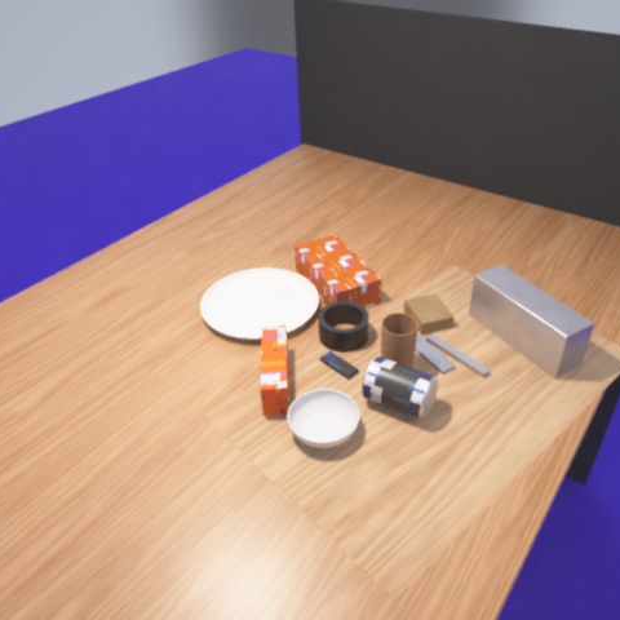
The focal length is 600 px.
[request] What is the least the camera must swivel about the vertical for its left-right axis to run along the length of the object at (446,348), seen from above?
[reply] 51°.
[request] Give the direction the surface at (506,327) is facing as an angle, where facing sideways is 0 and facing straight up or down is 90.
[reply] 0°.
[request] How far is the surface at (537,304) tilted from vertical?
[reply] 90°.
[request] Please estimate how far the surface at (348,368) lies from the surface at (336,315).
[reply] 5.5 inches.
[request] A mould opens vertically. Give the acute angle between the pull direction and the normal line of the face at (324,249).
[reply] 0°.
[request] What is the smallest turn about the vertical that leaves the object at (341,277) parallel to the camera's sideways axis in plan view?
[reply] 65°.
